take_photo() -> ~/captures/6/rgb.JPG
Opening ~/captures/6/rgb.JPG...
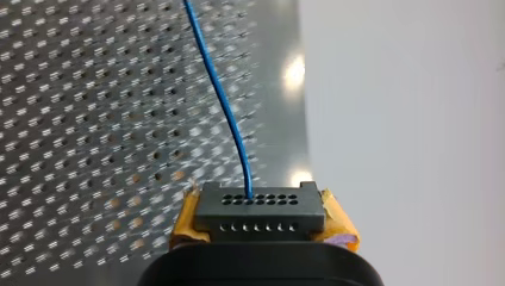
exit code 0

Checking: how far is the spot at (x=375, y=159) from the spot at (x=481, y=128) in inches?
5.0 inches.
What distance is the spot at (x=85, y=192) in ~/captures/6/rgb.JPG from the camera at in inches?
12.9 inches.
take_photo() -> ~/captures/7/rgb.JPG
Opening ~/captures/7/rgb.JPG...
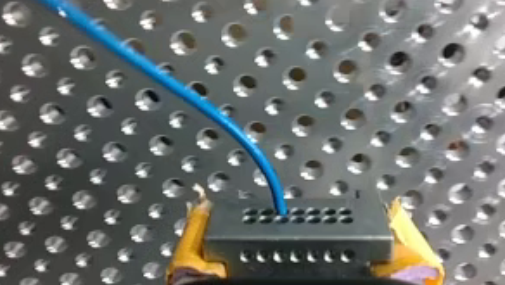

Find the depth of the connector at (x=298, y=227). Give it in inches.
4.9 inches.
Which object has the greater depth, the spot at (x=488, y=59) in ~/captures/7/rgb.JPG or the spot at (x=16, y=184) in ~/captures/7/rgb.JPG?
The spot at (x=16, y=184) in ~/captures/7/rgb.JPG.
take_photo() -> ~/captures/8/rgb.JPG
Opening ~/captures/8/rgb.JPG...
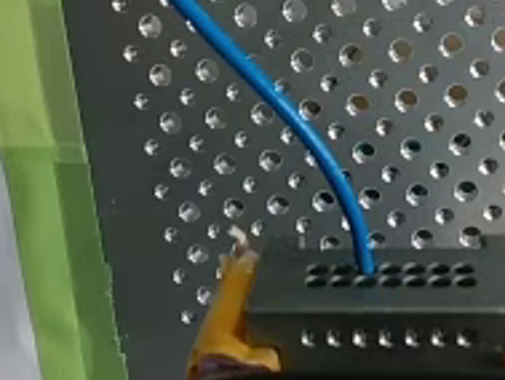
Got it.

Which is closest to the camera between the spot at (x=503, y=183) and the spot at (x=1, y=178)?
The spot at (x=503, y=183).
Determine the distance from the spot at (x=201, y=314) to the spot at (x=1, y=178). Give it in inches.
4.2 inches.
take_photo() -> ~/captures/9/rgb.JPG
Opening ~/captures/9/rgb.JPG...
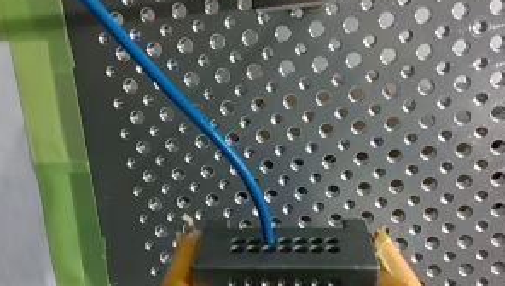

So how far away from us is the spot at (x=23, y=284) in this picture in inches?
15.4 inches.
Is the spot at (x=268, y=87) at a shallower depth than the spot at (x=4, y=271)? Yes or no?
Yes.
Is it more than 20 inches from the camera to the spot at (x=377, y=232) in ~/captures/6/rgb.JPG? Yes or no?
No.
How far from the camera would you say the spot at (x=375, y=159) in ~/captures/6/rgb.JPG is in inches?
14.9 inches.
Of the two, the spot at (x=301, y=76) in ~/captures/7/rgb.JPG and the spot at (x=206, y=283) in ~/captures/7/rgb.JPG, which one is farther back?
The spot at (x=301, y=76) in ~/captures/7/rgb.JPG.
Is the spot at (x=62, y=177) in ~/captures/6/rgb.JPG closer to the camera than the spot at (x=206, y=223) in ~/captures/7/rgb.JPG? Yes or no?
No.
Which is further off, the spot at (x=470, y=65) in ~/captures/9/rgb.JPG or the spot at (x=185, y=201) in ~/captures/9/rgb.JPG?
The spot at (x=185, y=201) in ~/captures/9/rgb.JPG.
